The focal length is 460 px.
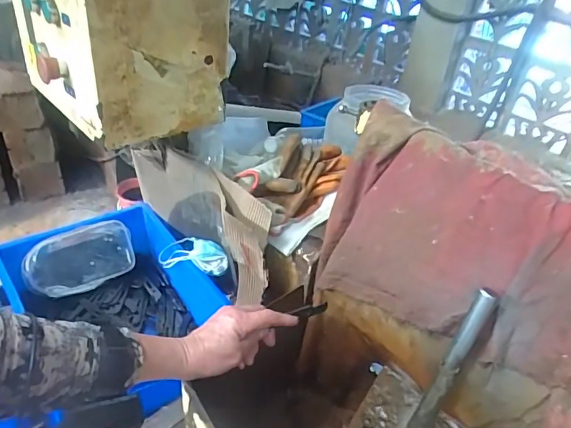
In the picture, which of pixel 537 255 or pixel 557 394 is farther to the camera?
pixel 537 255

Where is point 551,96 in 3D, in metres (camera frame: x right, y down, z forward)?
(1.391, -0.617, 2.464)

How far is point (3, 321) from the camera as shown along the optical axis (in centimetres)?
36.3

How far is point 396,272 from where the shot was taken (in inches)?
21.97

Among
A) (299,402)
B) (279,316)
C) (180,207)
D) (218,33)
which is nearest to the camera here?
(279,316)

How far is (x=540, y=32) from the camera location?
8.129 feet

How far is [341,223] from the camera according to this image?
2.216 feet

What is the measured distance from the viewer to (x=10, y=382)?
1.178ft

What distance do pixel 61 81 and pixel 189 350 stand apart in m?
0.41

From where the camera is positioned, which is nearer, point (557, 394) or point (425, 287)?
point (557, 394)

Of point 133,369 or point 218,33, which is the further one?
point 218,33

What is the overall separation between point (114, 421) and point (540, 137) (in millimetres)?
2662

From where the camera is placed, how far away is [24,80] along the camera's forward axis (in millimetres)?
2000

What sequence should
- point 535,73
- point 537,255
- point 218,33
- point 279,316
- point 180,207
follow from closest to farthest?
point 537,255, point 279,316, point 218,33, point 180,207, point 535,73

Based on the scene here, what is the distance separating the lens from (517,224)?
510 millimetres

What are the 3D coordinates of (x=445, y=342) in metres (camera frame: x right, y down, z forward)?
(0.177, 0.143, 0.519)

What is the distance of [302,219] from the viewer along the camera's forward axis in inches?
29.43

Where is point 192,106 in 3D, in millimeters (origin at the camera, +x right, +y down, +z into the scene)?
(-138, -160, 684)

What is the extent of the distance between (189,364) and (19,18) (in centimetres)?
56.8

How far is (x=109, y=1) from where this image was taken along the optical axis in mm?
525

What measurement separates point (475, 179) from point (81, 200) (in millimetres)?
2108

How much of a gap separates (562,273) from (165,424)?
0.54 meters

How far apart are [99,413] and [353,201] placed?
1.374ft
